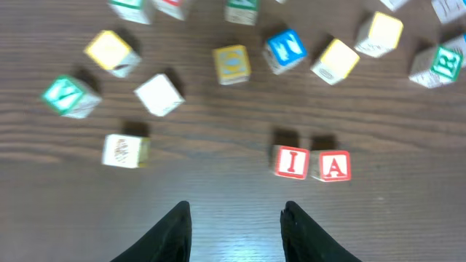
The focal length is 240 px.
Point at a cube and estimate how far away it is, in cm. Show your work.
Position in the image: (333, 65)
Endpoints: (323, 53), (349, 74)
Size in pixels = sqrt((349 - 323)^2 + (74 - 53)^2) = 33 px
True size ≈ 3.4 cm
Distance = focal length * true size / size in pixels = 240 * 3.4 / 33 = 24.7 cm
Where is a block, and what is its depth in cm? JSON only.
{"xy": [70, 97], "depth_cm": 22.6}
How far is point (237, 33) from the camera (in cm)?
26.6
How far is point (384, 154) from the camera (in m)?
0.27
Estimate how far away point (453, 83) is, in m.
0.27
